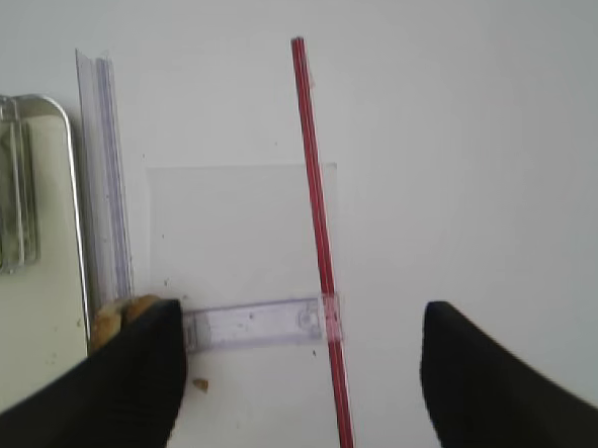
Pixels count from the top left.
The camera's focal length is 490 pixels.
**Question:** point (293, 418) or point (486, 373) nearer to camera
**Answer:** I'd say point (486, 373).

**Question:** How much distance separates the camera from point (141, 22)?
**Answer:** It's roughly 16.3 inches from the lens.

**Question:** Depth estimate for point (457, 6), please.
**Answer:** Roughly 15.8 inches.

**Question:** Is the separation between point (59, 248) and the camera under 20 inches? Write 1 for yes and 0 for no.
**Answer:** 1

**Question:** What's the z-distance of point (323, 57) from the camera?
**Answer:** Depth: 16.0 inches.

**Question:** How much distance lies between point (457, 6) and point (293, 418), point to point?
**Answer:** Around 14.1 inches, point to point.

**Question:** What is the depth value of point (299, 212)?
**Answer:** 15.9 inches or so.

